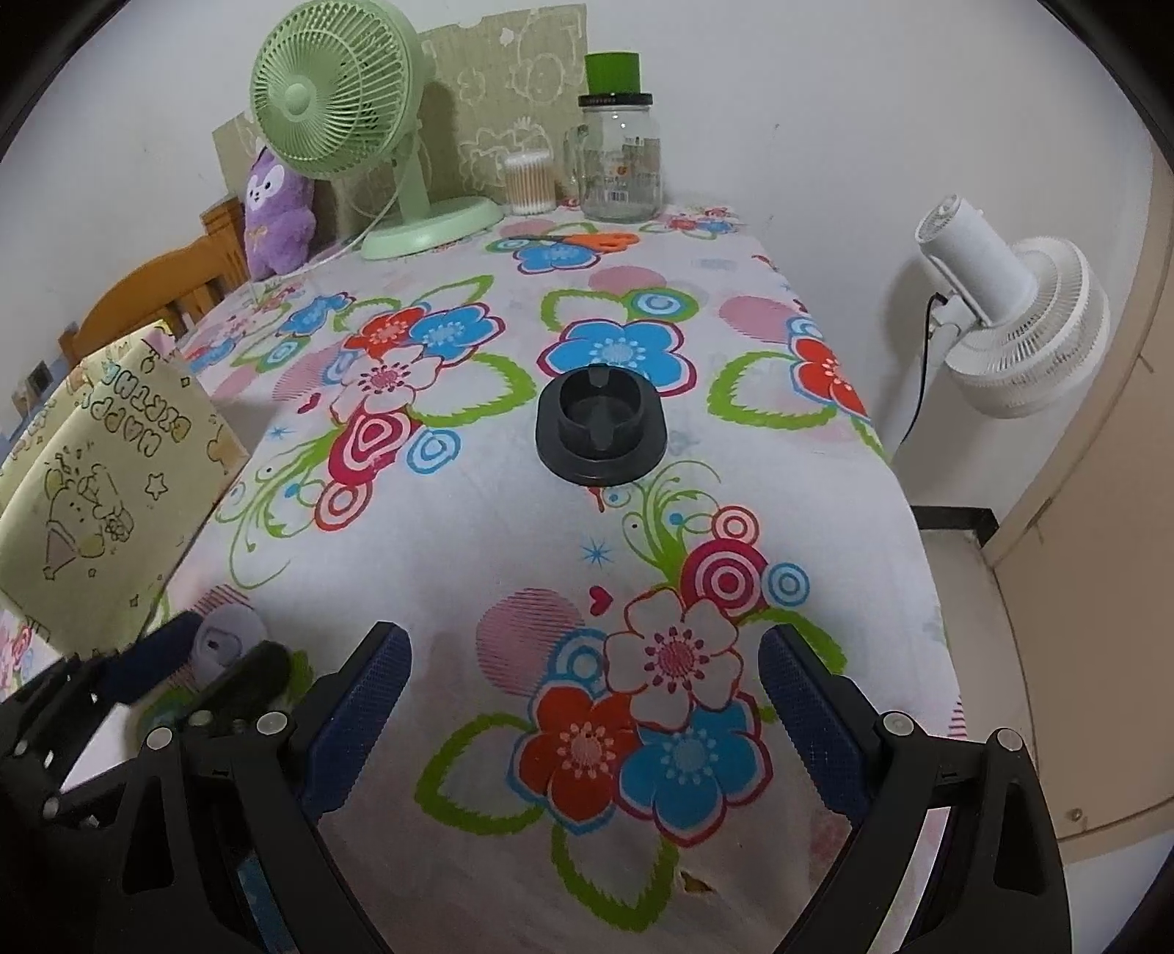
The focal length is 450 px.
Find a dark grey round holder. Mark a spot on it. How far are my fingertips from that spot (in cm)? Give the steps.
Where the fingertips would meet: pixel (587, 627), depth: about 12.9 cm
Dark grey round holder: pixel (601, 432), depth: about 17.2 cm
Ahead = object depth - fingertip depth = 17.2 - 12.9 = 4.3 cm
Right of the fingertips: about 0.6 cm
Down from the fingertips: about -6.3 cm
Total distance = sqrt(ahead^2 + right^2 + down^2) = sqrt(4.3^2 + 0.6^2 + (-6.3)^2) = 7.7 cm
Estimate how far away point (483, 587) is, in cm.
14.7
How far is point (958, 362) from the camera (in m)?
0.41
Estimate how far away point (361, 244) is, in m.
0.47
